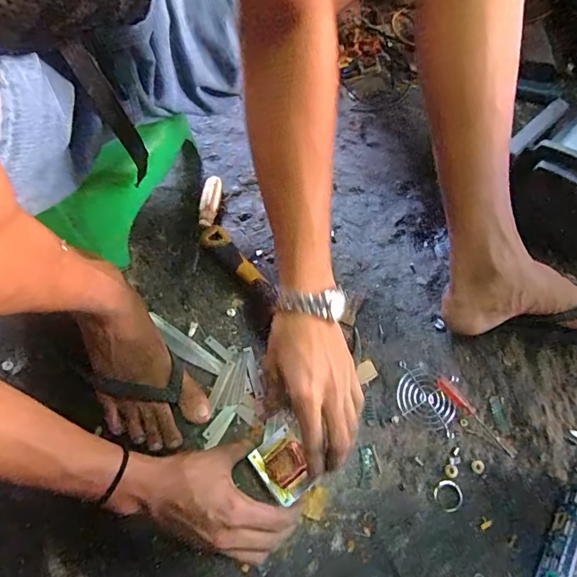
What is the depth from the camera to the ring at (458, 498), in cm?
50.4
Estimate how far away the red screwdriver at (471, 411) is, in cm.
52.9
